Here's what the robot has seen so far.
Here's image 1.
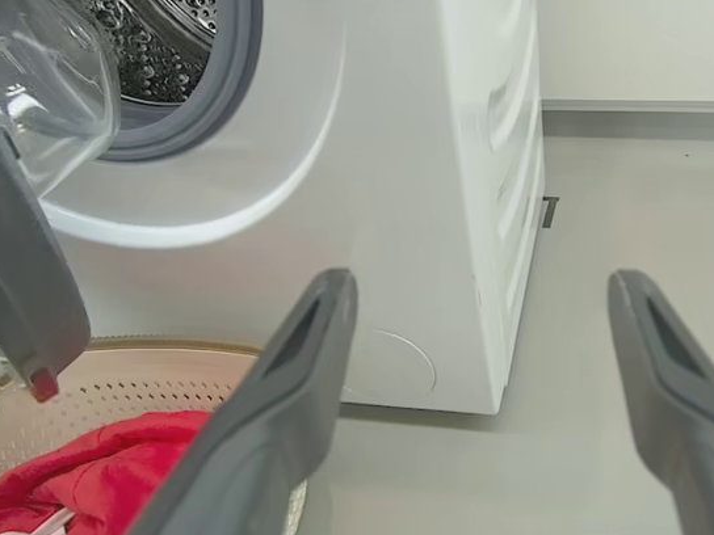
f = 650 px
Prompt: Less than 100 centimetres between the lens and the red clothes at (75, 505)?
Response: Yep

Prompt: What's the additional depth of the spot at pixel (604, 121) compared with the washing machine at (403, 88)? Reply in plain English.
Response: Relative to the camera, the spot at pixel (604, 121) is deeper than the washing machine at (403, 88) by 69.8 centimetres.

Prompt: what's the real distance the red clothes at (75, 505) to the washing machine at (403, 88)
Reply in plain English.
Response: The vector from the red clothes at (75, 505) to the washing machine at (403, 88) has a length of 41.1 centimetres.

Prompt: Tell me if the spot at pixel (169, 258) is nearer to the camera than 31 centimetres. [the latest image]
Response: Nope

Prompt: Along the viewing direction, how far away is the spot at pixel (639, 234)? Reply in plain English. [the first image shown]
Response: Seen from the camera, the spot at pixel (639, 234) lies at a depth of 83.7 centimetres.

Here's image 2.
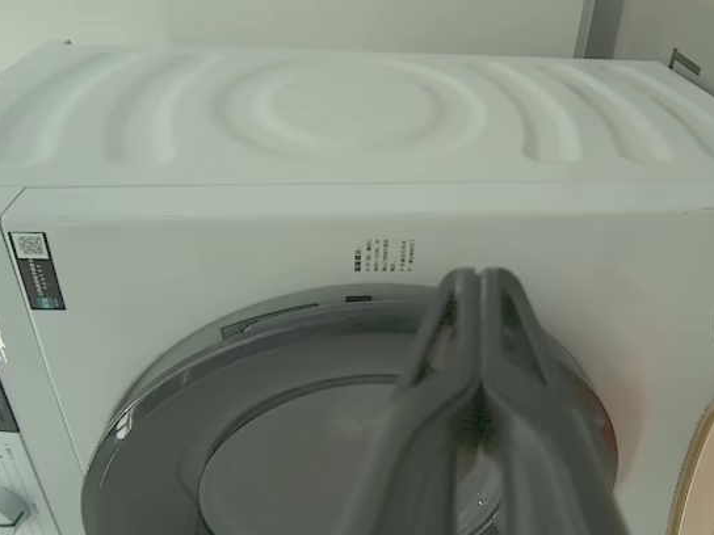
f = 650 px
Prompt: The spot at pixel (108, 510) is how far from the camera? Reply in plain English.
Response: In this image, the depth of the spot at pixel (108, 510) is roughly 55.9 centimetres.

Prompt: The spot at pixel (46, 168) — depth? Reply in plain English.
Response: Looking through the camera, the spot at pixel (46, 168) is about 52.4 centimetres away.

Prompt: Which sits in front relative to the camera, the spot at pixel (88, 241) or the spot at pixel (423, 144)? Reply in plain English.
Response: Between the spot at pixel (88, 241) and the spot at pixel (423, 144), the one more in the foreground is the spot at pixel (88, 241).

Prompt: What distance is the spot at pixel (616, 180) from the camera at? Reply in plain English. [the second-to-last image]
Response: The spot at pixel (616, 180) is at a depth of 95.9 centimetres.

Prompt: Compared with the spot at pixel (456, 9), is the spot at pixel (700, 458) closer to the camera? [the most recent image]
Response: Yep

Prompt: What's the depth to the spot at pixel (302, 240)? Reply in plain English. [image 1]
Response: The estimated depth of the spot at pixel (302, 240) from the camera is 52.7 centimetres.

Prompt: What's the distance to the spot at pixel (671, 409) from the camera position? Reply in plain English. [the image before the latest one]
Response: The camera sees the spot at pixel (671, 409) at a depth of 7.8 centimetres.

